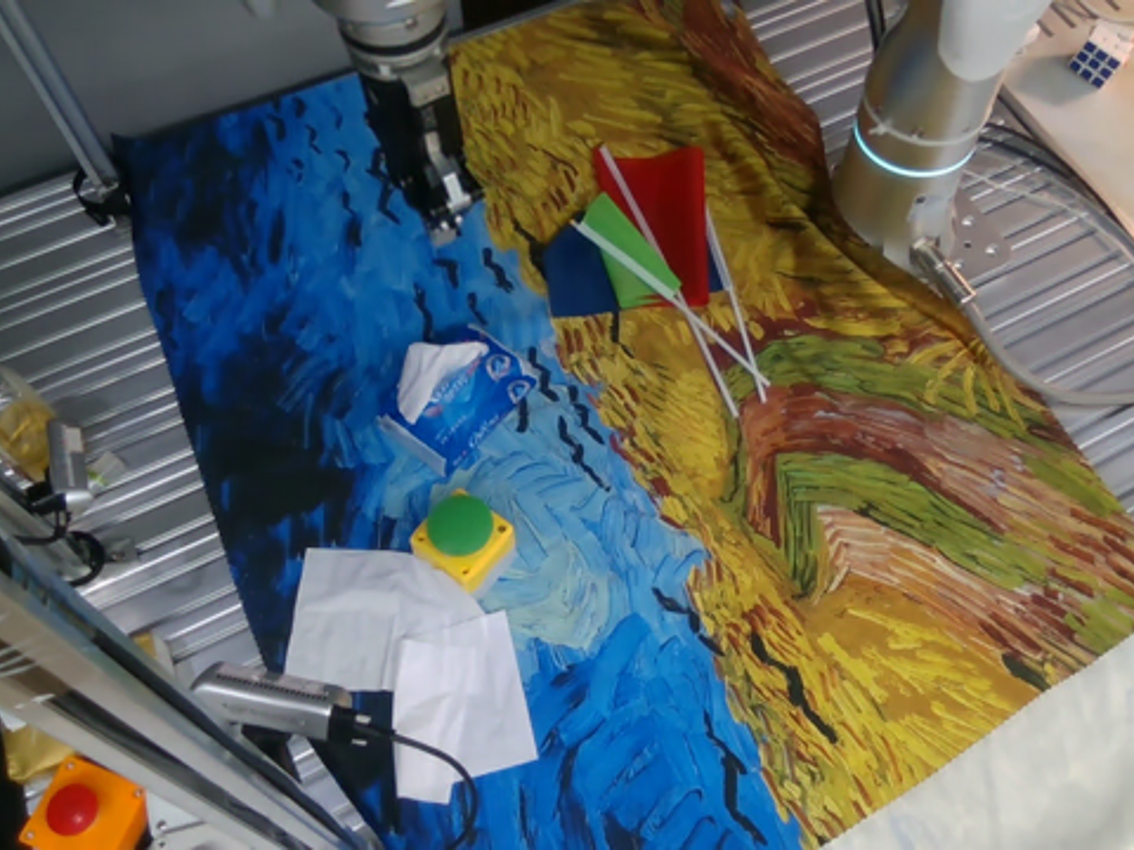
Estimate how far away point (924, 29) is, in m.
0.944
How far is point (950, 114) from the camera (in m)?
1.009
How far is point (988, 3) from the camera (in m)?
0.884
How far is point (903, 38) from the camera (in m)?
0.978
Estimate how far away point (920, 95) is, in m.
0.998
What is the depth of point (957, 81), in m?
0.973
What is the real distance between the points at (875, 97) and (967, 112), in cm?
8.8
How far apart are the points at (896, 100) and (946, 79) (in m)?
0.059
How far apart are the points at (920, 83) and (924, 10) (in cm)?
7.5
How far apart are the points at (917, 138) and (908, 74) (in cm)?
7.0
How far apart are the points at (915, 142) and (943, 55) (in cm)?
11.0
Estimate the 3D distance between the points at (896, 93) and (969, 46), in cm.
9.7
